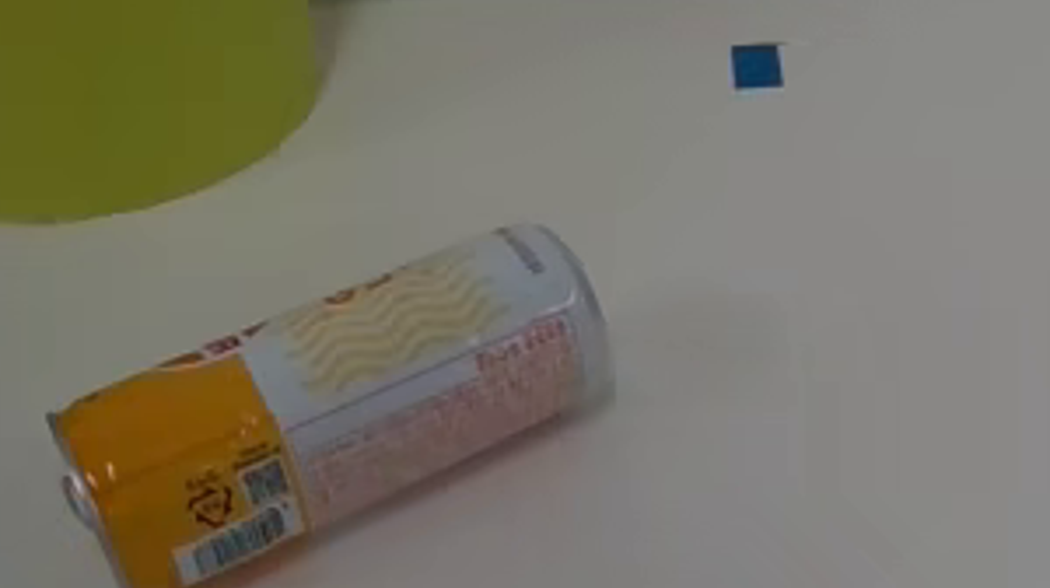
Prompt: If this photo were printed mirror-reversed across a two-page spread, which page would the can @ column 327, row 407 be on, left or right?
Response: right

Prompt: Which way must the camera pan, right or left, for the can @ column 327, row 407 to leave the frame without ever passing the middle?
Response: right

